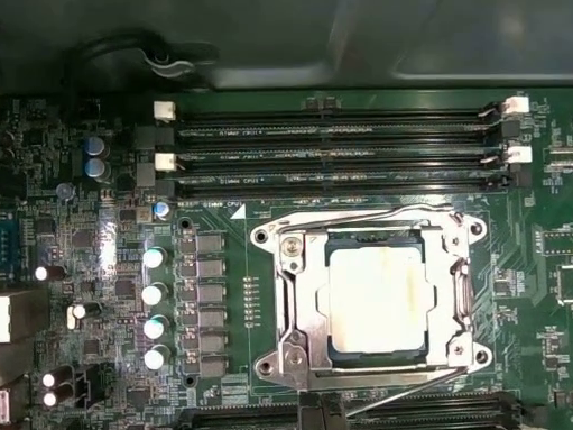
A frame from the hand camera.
> Which is nearer in depth, the point at 399,42 or the point at 177,212? Tell me briefly.
The point at 399,42 is in front.
> From the viewpoint of this shot, is the point at 304,192 under 10 cm away? True or false?
False.
> Along the viewing direction, how far away is the point at 538,180? Tell me briefly.
The point at 538,180 sits about 19.7 cm away.
> Give an estimate of the distance between the point at 3,301 and the point at 304,192. Tell me briefly.
roughly 12.0 cm
> How far off is the point at 177,212 from the point at 160,193? Tell me briefly.
About 1.9 cm, straight-line.
